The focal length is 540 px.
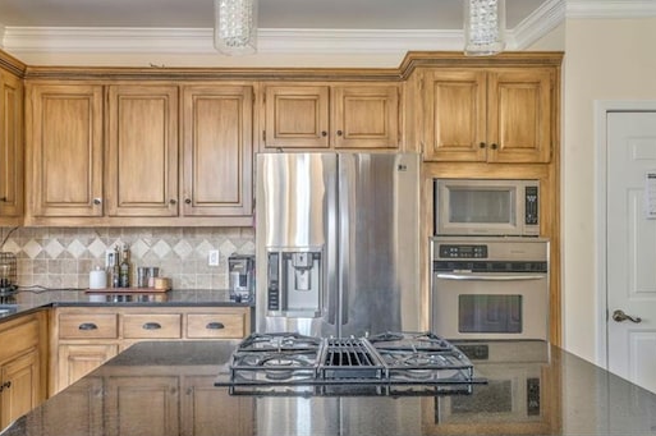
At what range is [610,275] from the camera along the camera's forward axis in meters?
3.10

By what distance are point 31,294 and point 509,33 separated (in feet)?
12.0

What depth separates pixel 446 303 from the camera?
306 centimetres

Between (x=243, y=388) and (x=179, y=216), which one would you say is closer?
(x=243, y=388)

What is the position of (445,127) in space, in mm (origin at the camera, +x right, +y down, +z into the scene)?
(691, -533, 3140)

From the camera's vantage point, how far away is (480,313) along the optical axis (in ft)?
10.0

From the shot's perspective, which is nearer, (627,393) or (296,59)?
(627,393)

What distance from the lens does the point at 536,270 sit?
3.07m

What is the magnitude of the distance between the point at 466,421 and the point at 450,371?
1.16 ft

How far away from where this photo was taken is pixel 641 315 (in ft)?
10.1

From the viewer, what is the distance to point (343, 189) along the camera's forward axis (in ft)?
10.1

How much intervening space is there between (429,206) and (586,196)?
91 cm

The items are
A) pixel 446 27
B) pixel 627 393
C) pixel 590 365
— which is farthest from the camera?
pixel 446 27

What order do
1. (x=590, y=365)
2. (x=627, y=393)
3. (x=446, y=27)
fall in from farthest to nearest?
(x=446, y=27), (x=590, y=365), (x=627, y=393)

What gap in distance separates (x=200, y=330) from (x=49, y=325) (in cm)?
89

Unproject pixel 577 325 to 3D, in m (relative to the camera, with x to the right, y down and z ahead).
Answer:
(1.44, 0.62, 3.09)

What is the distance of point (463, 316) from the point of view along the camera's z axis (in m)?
3.06

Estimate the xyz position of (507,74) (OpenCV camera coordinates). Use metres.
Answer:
(1.05, -0.84, 3.14)

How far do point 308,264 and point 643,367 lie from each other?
6.60 ft

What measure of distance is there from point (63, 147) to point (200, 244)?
1087 mm

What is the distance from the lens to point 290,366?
156 cm

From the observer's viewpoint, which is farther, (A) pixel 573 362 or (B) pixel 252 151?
(B) pixel 252 151

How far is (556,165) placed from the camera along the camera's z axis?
3120 millimetres
